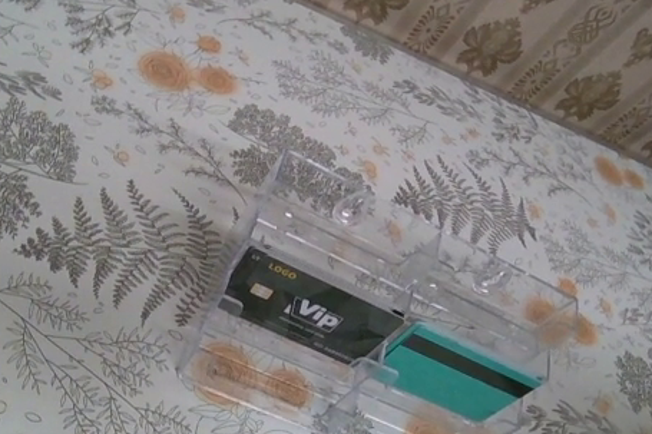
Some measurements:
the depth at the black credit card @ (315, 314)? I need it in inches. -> About 12.2 in
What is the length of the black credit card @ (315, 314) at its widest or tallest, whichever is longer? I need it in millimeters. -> About 93 mm
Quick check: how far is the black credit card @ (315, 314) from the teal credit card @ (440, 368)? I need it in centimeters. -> About 8.2 cm
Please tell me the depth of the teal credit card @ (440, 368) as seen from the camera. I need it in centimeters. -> About 32.3 cm
